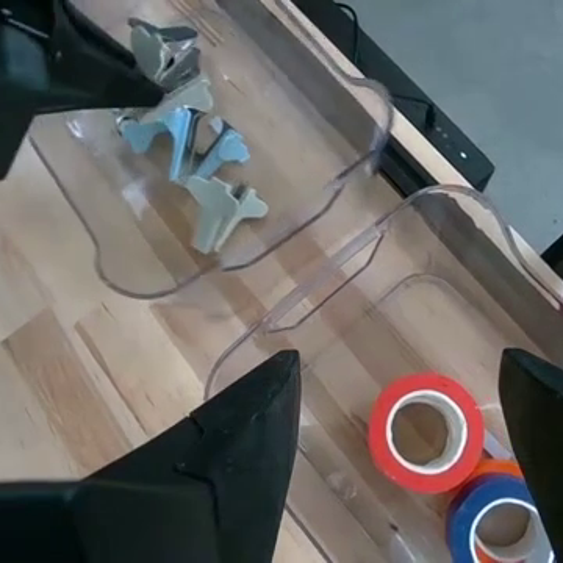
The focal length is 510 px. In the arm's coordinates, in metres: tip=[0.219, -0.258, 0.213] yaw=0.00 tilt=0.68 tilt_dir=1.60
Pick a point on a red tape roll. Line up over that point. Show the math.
Red tape roll: pixel (427, 430)
Going straight down, the gripper lands at: (387, 416)
Offset right in the image ≈ 0.025 m
Offset up in the image ≈ -0.006 m
Image right, in the arm's axes = (cos(yaw), sin(yaw)) = (cos(0.00), sin(0.00)) = (1.000, 0.000)
Image up, in the arm's axes = (-sin(yaw), cos(yaw)) = (0.000, 1.000)
Move = offset right × image right + offset up × image up = 0.025 × (1.000, 0.000) + (-0.006) × (0.000, 1.000) = (0.025, -0.006) m
New position = tip + move = (0.219, -0.258) + (0.025, -0.006) = (0.244, -0.264) m
Distance to move = √(0.025² + (-0.006)²) = 0.026 m
Lined up before moving (within 0.02 m)? 0.026 ≥ 0.02, so no
